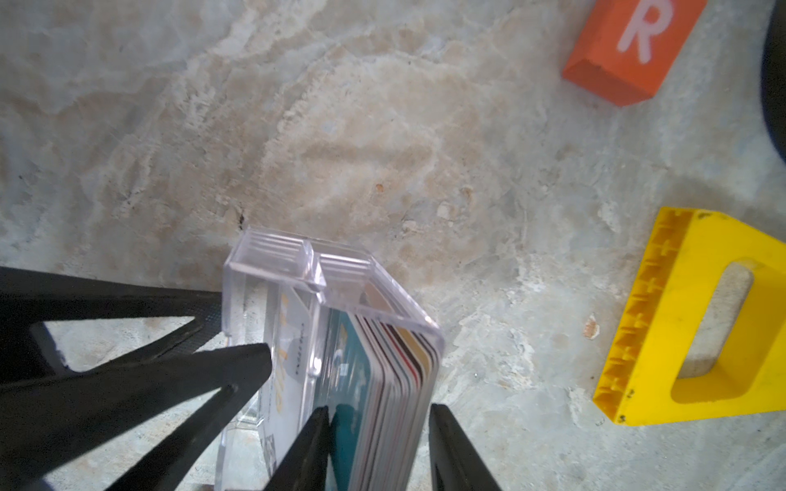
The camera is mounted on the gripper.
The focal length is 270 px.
1. How far should the end effector advance along its axis to be level with the orange block, in centimetres? Round it. Return JSON.
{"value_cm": 6}
2. In this picture, the orange block is left of the gripper or right? Return JSON.
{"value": "right"}
